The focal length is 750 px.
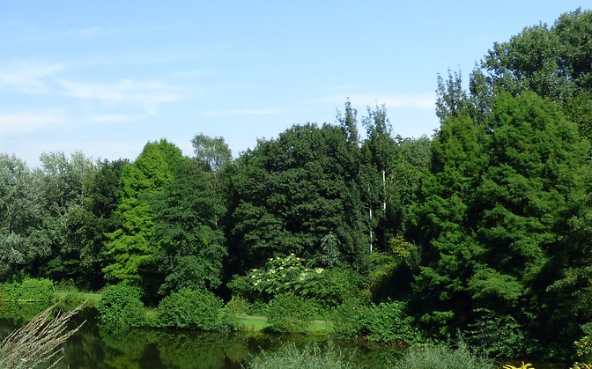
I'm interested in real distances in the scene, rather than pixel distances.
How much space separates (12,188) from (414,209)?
2423 cm

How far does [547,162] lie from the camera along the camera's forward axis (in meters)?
30.9

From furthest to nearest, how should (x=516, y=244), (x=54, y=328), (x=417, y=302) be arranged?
1. (x=417, y=302)
2. (x=516, y=244)
3. (x=54, y=328)

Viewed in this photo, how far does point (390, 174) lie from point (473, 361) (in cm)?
2788

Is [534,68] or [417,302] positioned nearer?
[417,302]

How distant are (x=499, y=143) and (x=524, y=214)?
11.0 feet

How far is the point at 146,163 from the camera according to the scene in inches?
1869

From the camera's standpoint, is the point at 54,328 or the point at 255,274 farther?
the point at 255,274

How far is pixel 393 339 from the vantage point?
1361 inches

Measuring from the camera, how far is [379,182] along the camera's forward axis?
4486 cm

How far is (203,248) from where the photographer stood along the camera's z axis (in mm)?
41974

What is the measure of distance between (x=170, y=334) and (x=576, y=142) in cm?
2162

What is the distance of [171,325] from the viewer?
131 ft

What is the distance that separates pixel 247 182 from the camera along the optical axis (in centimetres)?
4475

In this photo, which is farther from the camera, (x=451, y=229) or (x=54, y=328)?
(x=451, y=229)

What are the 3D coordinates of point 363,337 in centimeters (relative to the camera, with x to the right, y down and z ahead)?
(318, 729, 3538)

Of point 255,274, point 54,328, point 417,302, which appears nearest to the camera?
point 54,328

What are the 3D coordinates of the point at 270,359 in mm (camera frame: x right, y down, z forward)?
(-564, 3927, 16495)

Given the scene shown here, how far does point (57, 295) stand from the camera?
45284mm

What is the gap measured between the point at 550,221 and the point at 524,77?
19.3m

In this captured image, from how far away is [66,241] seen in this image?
4880 cm

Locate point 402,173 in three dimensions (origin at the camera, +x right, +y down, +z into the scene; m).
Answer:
(6.08, -0.62, 43.86)

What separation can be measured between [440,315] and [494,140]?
7867 millimetres
